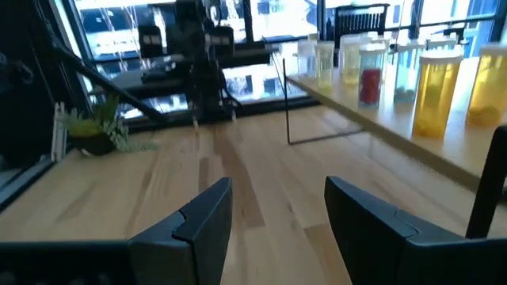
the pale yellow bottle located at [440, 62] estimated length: 63 mm
